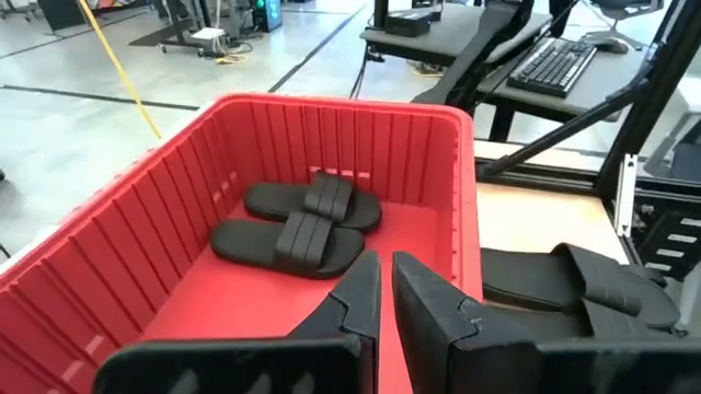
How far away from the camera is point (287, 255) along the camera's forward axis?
1.752ft

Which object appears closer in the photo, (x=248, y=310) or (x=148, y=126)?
(x=248, y=310)

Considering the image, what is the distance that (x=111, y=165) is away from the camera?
2.445 metres

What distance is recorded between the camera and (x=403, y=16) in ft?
3.759

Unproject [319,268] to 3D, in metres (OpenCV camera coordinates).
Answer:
(-0.052, 0.103, 0.541)

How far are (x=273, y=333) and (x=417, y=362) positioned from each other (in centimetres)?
44.2

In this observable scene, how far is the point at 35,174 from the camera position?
2359mm

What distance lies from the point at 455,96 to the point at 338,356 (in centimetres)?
75.6

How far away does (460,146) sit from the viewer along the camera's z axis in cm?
48.8

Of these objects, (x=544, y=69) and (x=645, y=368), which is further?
(x=544, y=69)

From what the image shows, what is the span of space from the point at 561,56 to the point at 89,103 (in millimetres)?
3773

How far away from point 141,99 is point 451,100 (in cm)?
349.5

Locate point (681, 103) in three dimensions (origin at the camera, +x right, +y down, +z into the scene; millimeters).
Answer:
(1238, -368, 1323)

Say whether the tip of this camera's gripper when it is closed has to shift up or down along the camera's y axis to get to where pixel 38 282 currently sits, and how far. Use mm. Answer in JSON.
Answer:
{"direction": "down", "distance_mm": 60}

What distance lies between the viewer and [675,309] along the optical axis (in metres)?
0.486

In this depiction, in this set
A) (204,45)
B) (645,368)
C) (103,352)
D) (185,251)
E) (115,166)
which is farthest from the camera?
(204,45)

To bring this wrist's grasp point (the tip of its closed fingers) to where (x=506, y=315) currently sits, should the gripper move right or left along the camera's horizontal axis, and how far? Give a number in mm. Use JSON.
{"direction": "right", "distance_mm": 199}

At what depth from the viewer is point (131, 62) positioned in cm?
409.3

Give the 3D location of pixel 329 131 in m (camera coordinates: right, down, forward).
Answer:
(-0.043, -0.122, 0.626)

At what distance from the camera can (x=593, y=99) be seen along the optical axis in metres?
0.949

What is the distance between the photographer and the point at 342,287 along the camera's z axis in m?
0.079

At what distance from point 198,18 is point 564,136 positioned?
16.508 ft

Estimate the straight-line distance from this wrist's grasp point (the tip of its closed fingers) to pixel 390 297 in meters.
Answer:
0.432

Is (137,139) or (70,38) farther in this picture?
(70,38)

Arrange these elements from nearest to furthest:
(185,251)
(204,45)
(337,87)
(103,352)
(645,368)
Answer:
(645,368) < (103,352) < (185,251) < (337,87) < (204,45)

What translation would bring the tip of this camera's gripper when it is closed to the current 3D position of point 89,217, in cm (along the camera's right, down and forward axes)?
(-30.1, -0.1, 27.7)

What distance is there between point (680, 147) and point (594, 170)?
106.0cm
